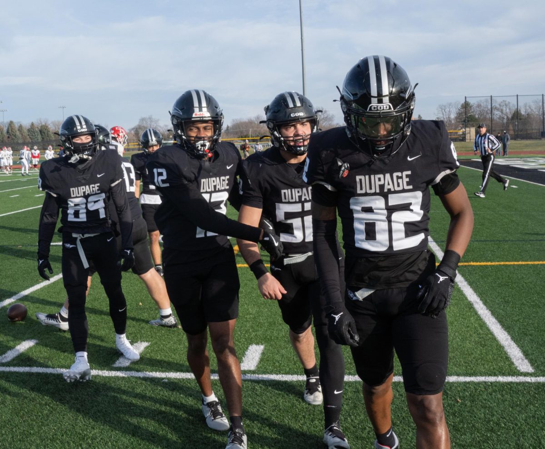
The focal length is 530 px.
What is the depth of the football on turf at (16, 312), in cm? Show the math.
Opposite edges: (7, 312), (27, 312)
True size ≈ 20.8 cm
Size in the image = 27 - 7 = 20 px
Depth = focal length · true size / size in the image = 530 · 20.8 / 20 = 551.2 cm
